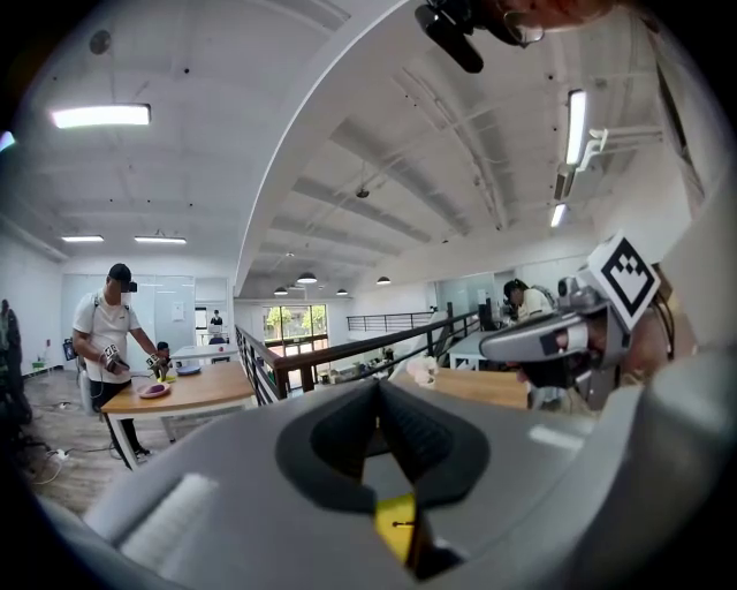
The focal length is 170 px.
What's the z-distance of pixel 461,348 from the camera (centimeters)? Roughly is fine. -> around 174 cm
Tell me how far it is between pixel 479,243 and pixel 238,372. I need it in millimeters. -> around 6942 mm
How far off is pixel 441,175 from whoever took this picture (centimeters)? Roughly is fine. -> around 298 cm
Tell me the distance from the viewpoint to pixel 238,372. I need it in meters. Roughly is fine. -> around 1.21 m
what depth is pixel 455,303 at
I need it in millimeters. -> around 6782 mm
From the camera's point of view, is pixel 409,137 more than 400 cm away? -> no
